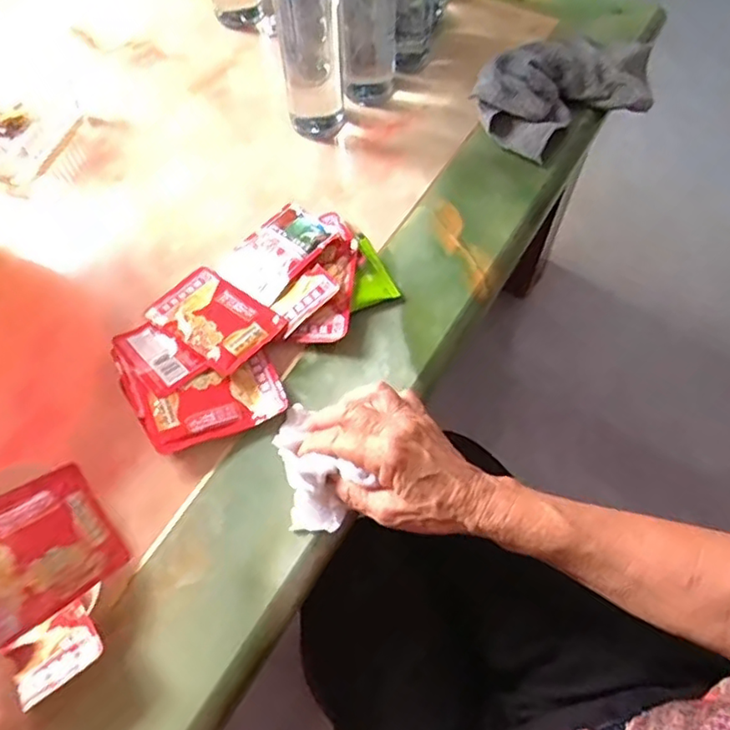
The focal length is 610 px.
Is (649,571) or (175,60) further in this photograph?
(175,60)

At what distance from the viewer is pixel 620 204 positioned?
4.006 ft

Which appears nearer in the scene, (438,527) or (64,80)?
(438,527)

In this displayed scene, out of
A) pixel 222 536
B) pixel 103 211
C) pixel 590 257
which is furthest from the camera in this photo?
pixel 590 257

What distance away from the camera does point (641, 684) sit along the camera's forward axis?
42.3 centimetres

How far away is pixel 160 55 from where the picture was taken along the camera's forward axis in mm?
677

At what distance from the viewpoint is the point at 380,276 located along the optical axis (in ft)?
1.712

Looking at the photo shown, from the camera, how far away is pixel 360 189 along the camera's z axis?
0.579 m

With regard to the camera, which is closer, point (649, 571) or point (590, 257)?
point (649, 571)

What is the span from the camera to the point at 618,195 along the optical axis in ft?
3.972

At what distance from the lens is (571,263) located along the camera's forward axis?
1.399 m

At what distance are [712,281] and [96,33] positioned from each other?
4.172 ft

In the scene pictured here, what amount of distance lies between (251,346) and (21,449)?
190 mm

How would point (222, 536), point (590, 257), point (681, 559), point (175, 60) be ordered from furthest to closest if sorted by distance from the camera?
point (590, 257) → point (175, 60) → point (222, 536) → point (681, 559)

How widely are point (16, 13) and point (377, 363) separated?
0.629m

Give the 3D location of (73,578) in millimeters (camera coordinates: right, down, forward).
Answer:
(-161, 118, 338)

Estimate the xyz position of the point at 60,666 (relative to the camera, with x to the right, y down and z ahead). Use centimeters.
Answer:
(-17.9, 17.7, 35.9)

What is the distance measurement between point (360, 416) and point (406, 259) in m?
0.172

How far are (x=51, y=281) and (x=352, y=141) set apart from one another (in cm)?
30.7

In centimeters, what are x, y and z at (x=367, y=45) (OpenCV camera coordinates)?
(0.3, -31.2, 59.8)

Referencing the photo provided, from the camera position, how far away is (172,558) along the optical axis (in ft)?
1.376

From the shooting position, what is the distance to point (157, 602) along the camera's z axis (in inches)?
16.02

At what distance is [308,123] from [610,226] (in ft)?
2.895
